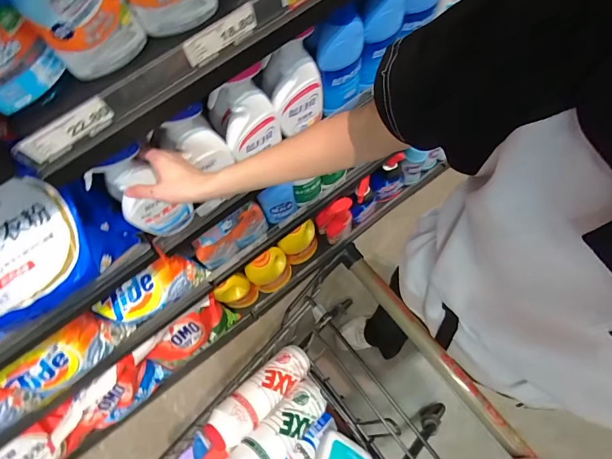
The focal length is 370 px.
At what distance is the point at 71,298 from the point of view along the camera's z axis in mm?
577

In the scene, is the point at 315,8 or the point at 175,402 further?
the point at 175,402

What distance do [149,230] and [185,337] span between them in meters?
0.563

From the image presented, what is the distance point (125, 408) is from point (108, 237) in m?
0.788

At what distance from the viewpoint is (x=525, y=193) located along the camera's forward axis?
240 millimetres

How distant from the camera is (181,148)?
549 millimetres

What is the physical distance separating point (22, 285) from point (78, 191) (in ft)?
0.517

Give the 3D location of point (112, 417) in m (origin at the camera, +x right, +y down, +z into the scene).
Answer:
(-0.581, 0.564, 1.119)

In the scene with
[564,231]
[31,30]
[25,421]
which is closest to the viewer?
[564,231]

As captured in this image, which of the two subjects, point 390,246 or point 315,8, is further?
point 390,246

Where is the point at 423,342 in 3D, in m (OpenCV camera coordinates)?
(0.165, 0.159, 0.523)

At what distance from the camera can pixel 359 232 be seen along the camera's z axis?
1.358 meters

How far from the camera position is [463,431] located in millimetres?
1268

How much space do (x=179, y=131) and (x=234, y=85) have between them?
0.100 meters

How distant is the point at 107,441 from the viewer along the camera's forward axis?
4.381ft

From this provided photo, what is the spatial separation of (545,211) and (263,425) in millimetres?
571

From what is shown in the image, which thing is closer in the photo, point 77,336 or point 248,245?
point 77,336

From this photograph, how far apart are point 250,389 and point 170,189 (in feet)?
1.275

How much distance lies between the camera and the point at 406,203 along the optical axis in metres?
1.434

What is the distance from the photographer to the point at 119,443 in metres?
1.349

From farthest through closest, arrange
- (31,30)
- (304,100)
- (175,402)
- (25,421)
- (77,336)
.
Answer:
1. (175,402)
2. (25,421)
3. (77,336)
4. (304,100)
5. (31,30)

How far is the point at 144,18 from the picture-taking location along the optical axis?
415mm

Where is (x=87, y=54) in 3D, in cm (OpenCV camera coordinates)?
(-24.0, -19.3, 40.0)
